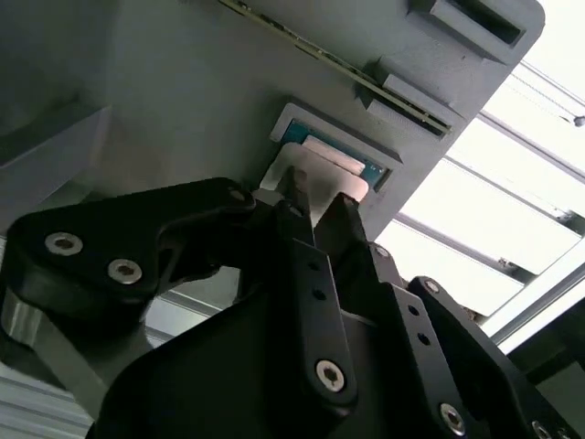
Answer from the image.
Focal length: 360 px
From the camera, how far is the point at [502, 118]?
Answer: roughly 16.0 centimeters
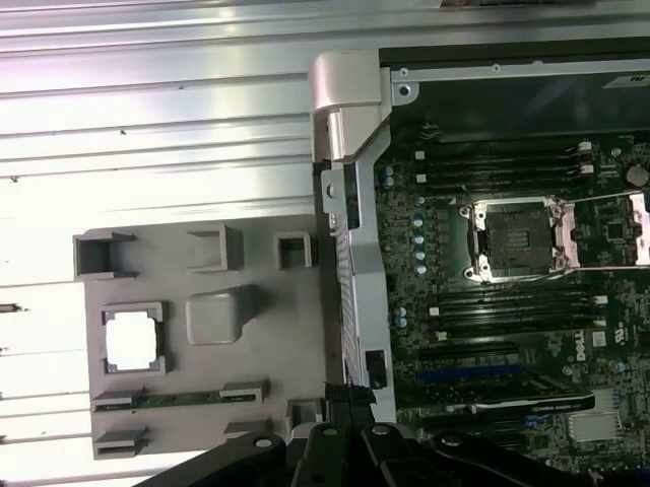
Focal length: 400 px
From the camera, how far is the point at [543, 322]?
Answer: roughly 35.9 centimeters
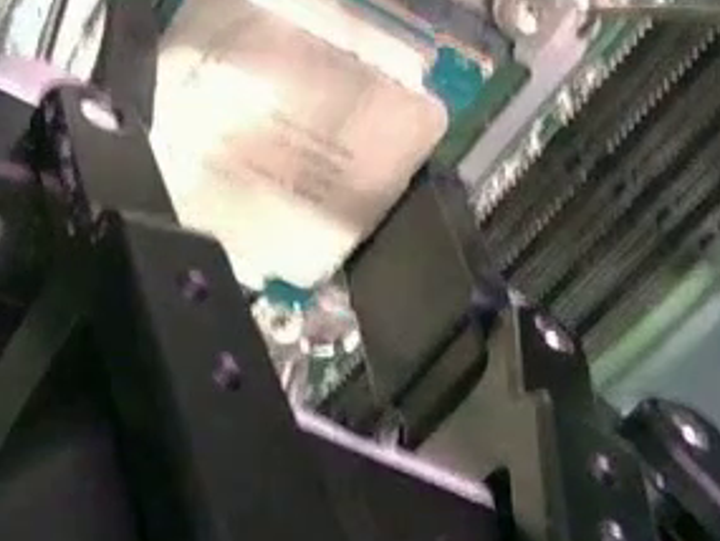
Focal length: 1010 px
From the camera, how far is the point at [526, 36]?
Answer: roughly 15.9 centimeters
